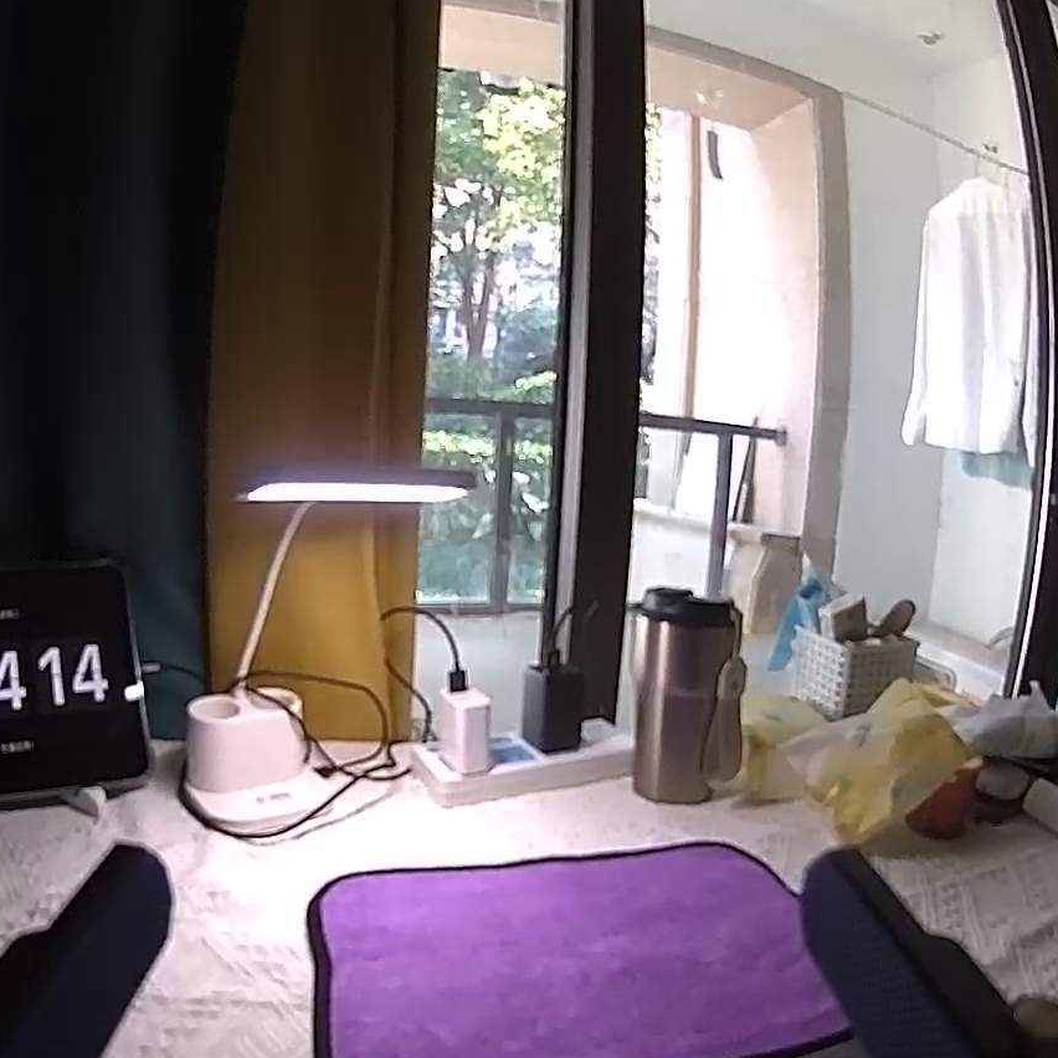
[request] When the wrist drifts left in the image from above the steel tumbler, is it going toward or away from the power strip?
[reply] toward
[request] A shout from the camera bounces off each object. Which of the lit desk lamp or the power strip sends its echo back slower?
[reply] the power strip
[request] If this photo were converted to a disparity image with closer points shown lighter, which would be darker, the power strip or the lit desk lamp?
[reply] the power strip
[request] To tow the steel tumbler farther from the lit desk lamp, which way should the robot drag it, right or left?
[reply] right
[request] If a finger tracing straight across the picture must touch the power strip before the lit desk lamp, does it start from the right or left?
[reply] right
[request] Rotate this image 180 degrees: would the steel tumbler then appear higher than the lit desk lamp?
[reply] yes
